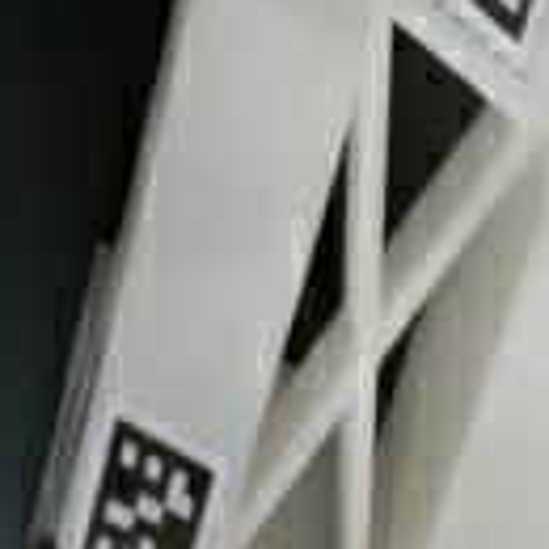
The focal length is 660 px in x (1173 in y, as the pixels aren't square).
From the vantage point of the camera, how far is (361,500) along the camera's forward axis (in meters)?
0.143

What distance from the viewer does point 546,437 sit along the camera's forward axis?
0.434ft

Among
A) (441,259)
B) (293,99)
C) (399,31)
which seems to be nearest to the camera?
(293,99)

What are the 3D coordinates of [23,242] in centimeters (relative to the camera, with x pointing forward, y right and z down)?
(22.1, -8.2, -0.6)

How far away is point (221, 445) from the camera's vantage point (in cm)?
12.6

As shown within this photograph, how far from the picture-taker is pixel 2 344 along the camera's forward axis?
228mm

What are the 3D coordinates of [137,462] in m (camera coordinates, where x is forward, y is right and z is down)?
(0.124, -0.025, 0.019)

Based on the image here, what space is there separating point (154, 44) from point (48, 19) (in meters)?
0.031

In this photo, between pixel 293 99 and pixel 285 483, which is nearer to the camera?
pixel 293 99

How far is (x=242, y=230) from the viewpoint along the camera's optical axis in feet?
0.389

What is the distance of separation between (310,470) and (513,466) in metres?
0.052

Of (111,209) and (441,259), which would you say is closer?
(441,259)

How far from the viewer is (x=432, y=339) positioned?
5.88 inches

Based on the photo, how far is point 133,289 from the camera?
119mm

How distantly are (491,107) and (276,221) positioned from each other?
0.053 m

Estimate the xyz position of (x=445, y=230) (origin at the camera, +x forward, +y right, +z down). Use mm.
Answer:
(135, 35, -5)

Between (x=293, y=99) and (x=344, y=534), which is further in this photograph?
(x=344, y=534)

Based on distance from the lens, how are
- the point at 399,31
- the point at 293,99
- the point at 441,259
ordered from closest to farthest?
the point at 293,99
the point at 441,259
the point at 399,31

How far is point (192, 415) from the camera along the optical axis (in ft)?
0.406

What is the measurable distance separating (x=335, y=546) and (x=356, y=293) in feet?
0.128

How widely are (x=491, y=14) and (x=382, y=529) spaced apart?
69 mm

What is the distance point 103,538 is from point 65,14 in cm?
11.2

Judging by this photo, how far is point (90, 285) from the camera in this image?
0.224 m
